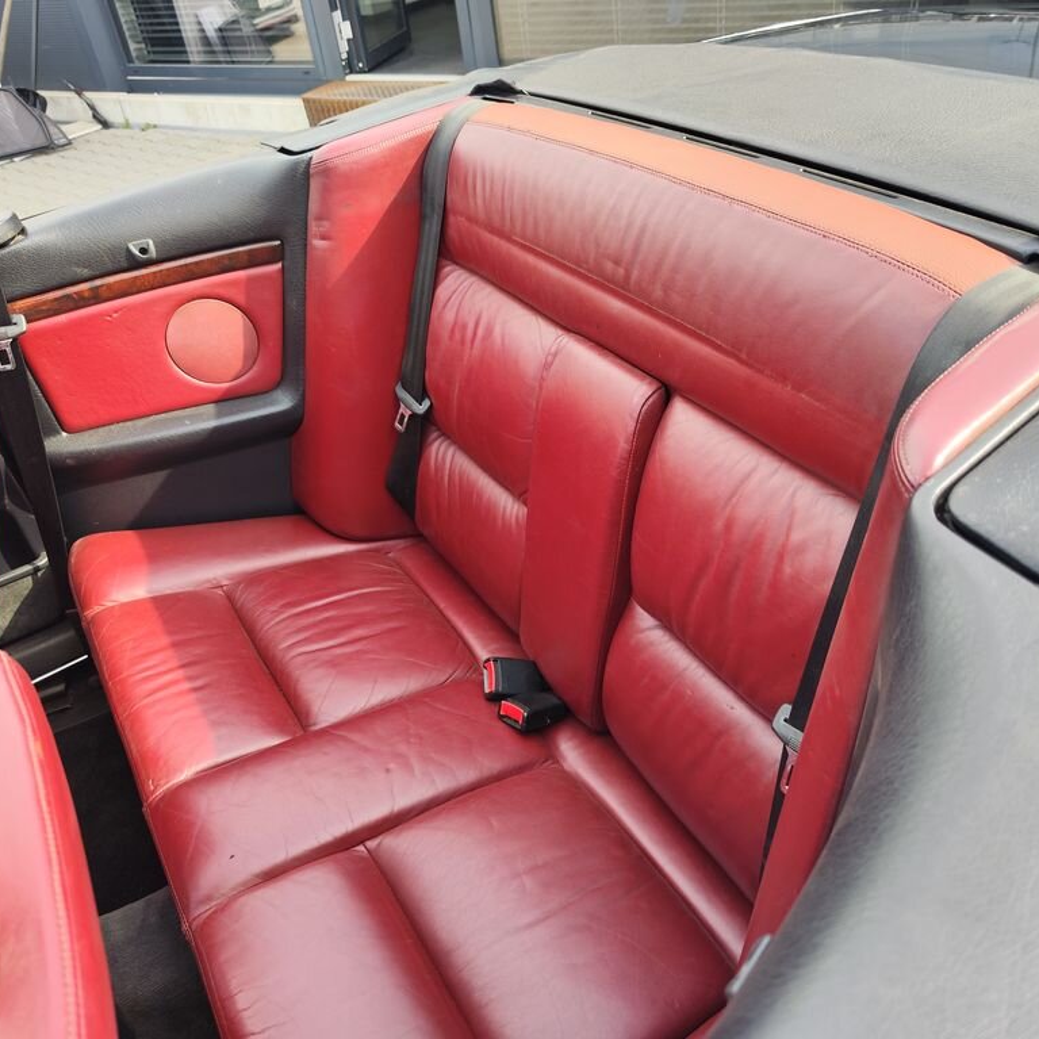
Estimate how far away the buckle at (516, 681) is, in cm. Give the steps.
Edge pixels: (482, 682), (547, 683)
Physical span ≈ 8.4 cm
Apparent span = √((547 − 482)² + (683 − 682)²) = 65 px
Focal length ≈ 920 px
Depth = focal length × physical span ÷ apparent span = 920 × 8.4 ÷ 65 = 118.9 cm
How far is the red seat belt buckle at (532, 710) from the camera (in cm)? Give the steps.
Edge pixels: (500, 719), (567, 707)
Physical span ≈ 8.5 cm
Apparent span = √((567 − 500)² + (719 − 707)²) = 68 px
Depth = focal length × physical span ÷ apparent span = 920 × 8.5 ÷ 68 = 115.0 cm
